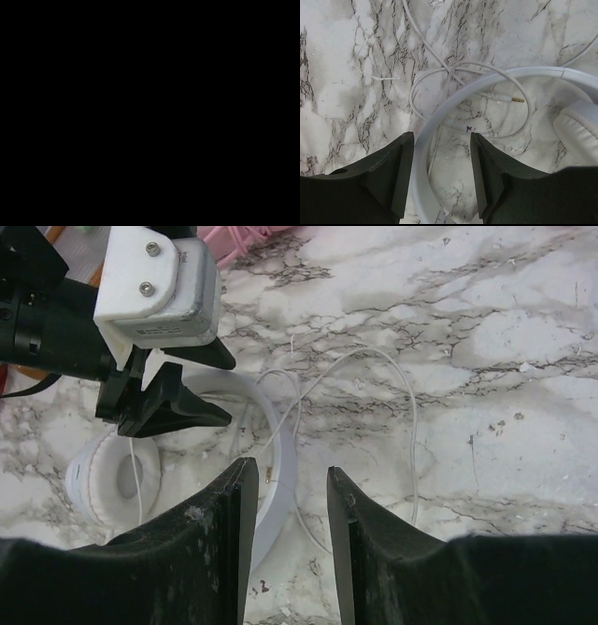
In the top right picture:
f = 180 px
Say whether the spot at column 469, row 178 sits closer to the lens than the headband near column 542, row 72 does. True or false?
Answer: false
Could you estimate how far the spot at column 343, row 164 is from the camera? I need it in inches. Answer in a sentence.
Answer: From where the picture was taken, the spot at column 343, row 164 is about 8 inches away.
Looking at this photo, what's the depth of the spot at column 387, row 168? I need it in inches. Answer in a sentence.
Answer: From the lens, the spot at column 387, row 168 is about 3 inches away.
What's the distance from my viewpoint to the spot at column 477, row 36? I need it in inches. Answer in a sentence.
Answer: The spot at column 477, row 36 has a depth from the camera of 6 inches.
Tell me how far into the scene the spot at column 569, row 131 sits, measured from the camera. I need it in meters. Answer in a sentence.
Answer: From the lens, the spot at column 569, row 131 is about 0.13 meters away.
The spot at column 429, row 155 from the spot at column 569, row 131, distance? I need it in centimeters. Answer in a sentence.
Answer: A straight line from the spot at column 429, row 155 to the spot at column 569, row 131 would be 13 centimeters long.
